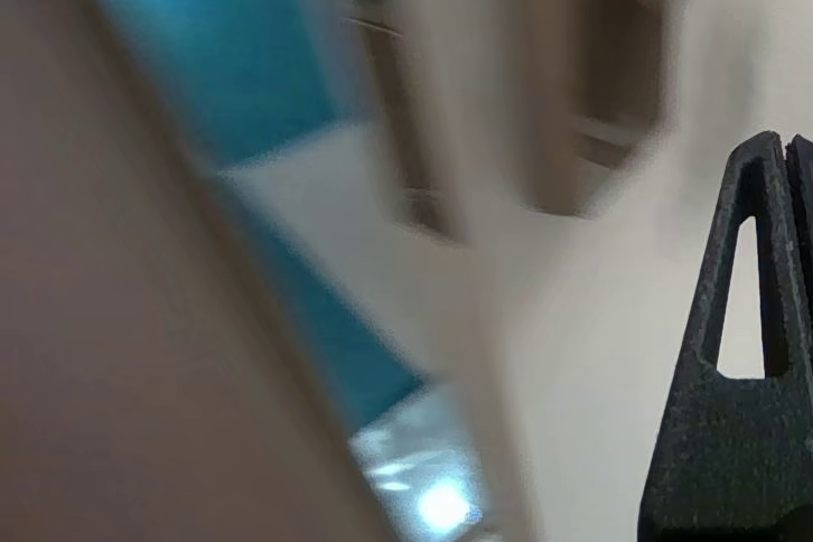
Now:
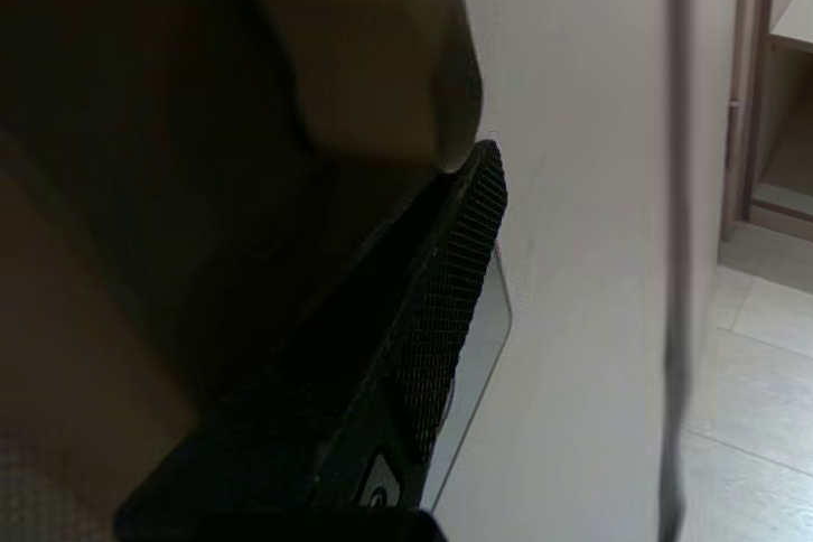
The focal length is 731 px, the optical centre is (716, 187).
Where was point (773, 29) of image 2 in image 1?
out of view
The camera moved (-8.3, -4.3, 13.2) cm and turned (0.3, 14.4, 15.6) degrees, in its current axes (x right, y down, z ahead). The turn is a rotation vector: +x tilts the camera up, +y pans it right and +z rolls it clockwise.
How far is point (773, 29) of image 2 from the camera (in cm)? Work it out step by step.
Same point in image 1: out of view, so can't triangulate
Estimated depth: about 109.1 cm
